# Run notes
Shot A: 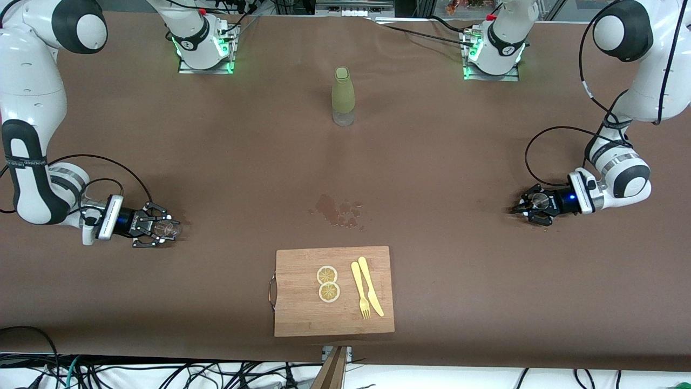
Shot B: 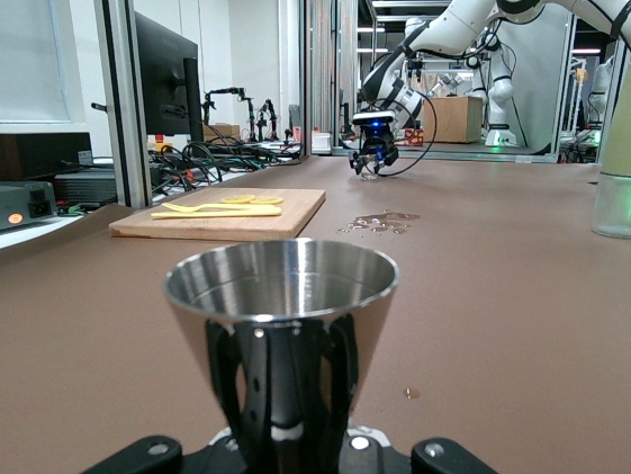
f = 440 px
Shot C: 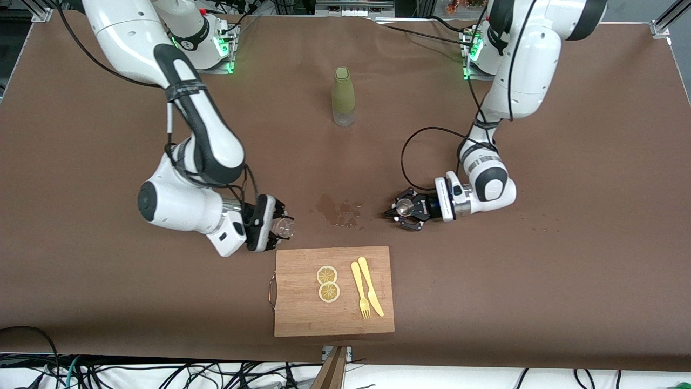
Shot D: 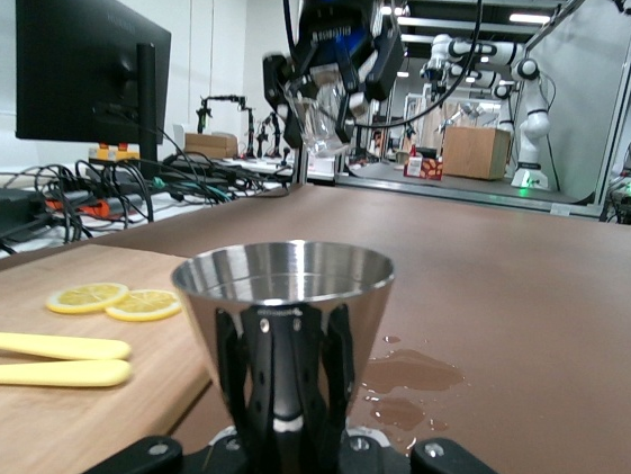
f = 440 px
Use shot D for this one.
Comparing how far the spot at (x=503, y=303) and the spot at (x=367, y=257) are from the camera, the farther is the spot at (x=503, y=303).
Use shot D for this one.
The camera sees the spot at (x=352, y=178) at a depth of 80.2 inches.
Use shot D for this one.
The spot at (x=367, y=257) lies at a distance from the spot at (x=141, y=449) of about 3.1 inches.
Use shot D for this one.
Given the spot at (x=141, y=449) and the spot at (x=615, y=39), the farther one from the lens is the spot at (x=615, y=39).
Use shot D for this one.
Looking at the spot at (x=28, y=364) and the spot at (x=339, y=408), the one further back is the spot at (x=28, y=364).
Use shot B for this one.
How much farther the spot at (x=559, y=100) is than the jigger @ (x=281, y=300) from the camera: 81.9 inches.
